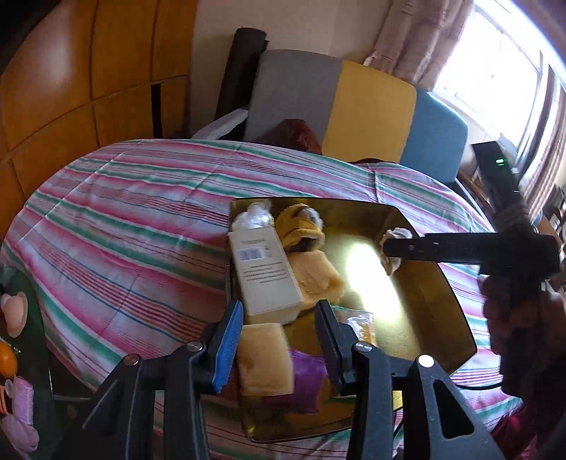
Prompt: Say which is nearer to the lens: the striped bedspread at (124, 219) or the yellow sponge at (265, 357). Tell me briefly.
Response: That's the yellow sponge.

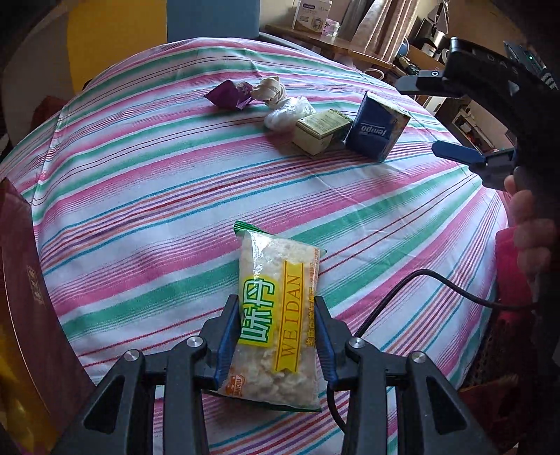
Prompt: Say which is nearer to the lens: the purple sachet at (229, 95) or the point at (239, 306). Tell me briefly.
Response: That's the point at (239, 306).

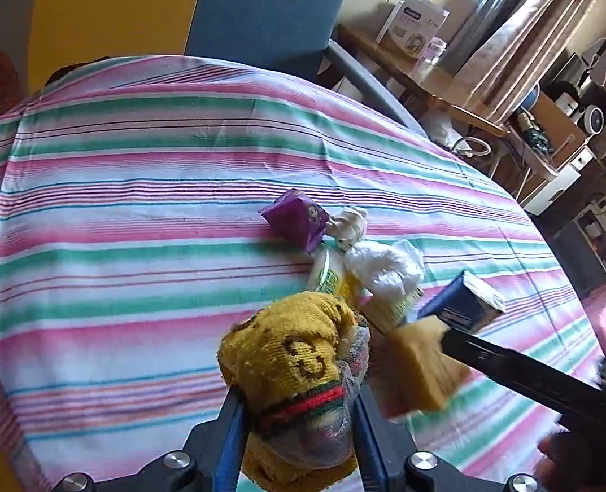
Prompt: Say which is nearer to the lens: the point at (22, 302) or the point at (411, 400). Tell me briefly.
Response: That's the point at (22, 302).

